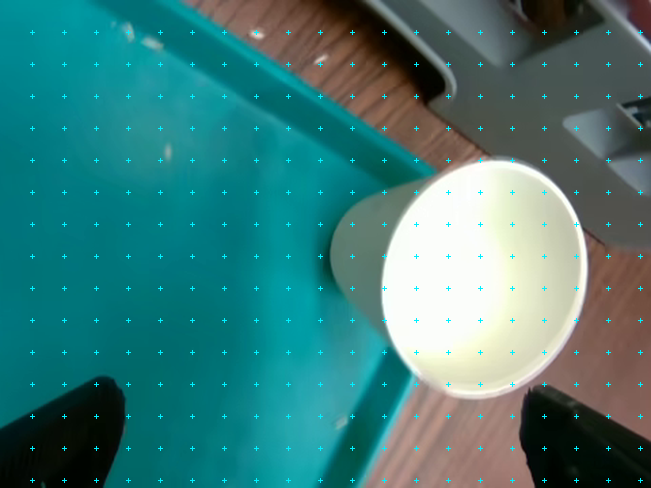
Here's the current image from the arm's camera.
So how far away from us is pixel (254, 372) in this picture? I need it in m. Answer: 0.205 metres
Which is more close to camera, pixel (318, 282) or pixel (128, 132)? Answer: Pixel (128, 132)
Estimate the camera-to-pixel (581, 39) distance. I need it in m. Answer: 0.136 metres
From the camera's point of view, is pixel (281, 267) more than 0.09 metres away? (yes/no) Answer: Yes
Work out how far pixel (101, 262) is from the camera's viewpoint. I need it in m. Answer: 0.182 metres
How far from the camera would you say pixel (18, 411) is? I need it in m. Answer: 0.179 metres
